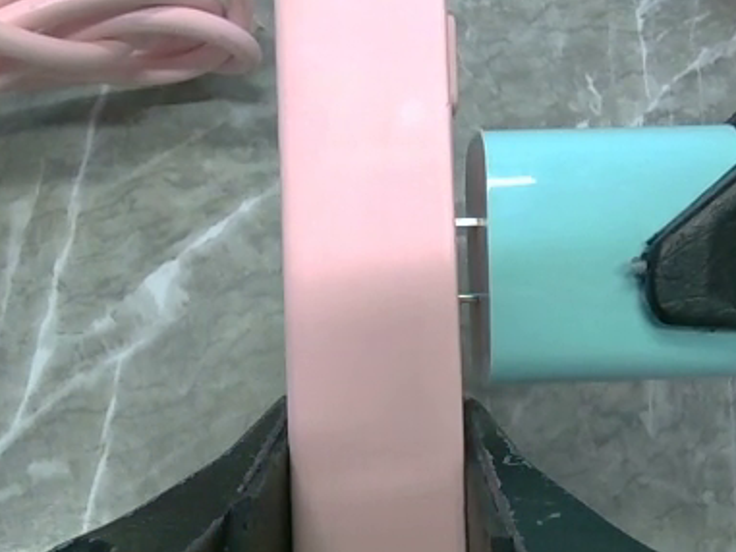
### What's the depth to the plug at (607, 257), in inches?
The camera is 4.6 in from the plug at (607, 257).

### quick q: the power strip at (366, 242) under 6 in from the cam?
yes

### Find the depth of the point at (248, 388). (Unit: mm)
Roughly 204 mm.

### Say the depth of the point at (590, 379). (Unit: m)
Estimated at 0.119 m.

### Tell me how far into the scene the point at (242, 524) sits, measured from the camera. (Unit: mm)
Maybe 84 mm.

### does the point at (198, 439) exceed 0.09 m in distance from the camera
yes

